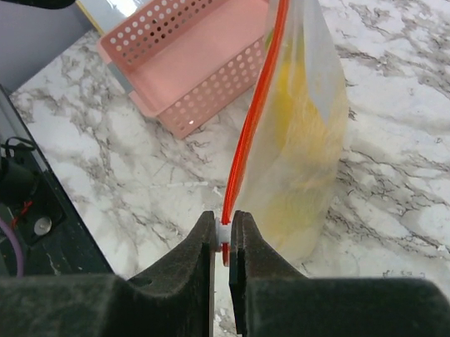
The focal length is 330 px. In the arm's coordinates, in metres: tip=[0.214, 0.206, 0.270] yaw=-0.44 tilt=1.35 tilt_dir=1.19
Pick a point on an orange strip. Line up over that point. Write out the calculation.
Orange strip: pixel (237, 173)
Spot straight below the gripper: (226, 216)
Error right in the picture ≈ 0.005 m
Error up in the picture ≈ 0.023 m
Picture right, in the arm's axes = (cos(yaw), sin(yaw)) = (cos(-0.44), sin(-0.44)) = (0.905, -0.426)
Picture up, in the arm's axes = (-sin(yaw), cos(yaw)) = (0.426, 0.905)
Move = error right × picture right + error up × picture up = 0.005 × (0.905, -0.426) + 0.023 × (0.426, 0.905) = (0.014, 0.019) m
Target = tip + move = (0.214, 0.206) + (0.014, 0.019) = (0.228, 0.225) m
Distance to move = √(0.014² + 0.019²) = 0.024 m
Lined up already (within 0.02 m)? 0.024 ≥ 0.02, so no
